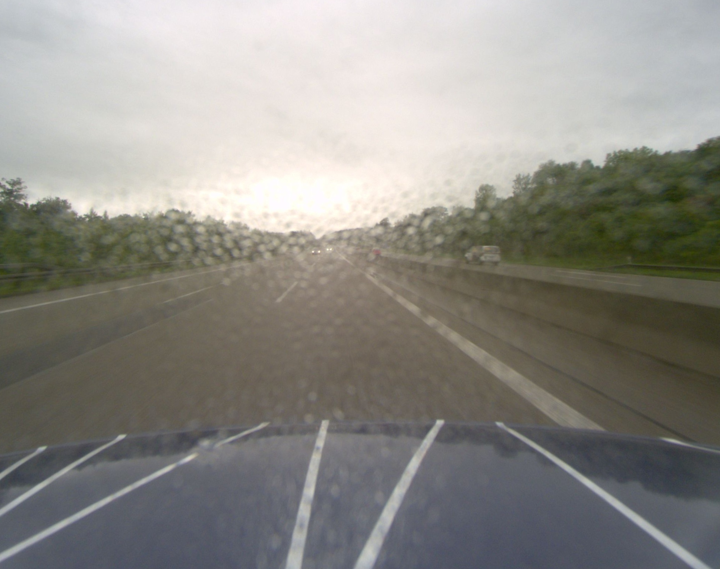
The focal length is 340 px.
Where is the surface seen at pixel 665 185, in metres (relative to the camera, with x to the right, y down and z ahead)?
(30.79, -10.37, 37.33)

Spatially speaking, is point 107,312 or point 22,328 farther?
point 107,312

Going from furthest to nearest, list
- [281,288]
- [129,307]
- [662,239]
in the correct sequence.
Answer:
[662,239] > [281,288] > [129,307]

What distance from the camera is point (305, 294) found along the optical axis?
12184mm

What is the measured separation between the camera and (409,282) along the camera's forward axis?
15.3 meters

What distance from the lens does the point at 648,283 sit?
1789 cm

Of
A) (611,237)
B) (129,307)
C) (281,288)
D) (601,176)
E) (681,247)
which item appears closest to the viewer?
(129,307)

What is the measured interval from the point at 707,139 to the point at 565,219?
50.0ft

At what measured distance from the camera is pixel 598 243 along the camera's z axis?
37.4 m

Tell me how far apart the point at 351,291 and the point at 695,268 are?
23.6 meters

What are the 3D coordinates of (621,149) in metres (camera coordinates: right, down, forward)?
(44.41, -23.56, 61.65)

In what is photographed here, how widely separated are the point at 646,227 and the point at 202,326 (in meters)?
36.6

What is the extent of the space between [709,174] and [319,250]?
6037 centimetres

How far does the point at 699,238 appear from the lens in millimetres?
28011

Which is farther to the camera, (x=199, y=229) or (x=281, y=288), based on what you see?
(x=199, y=229)

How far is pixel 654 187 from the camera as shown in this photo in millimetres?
38557

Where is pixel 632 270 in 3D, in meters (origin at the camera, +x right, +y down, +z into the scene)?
(19.87, -1.24, 27.41)

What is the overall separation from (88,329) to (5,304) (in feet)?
23.1

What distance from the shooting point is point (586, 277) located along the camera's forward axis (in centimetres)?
2081

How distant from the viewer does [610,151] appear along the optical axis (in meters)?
62.3

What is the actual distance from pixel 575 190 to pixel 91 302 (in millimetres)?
62828

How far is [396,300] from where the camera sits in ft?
34.4

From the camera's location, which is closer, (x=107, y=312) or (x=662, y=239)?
(x=107, y=312)
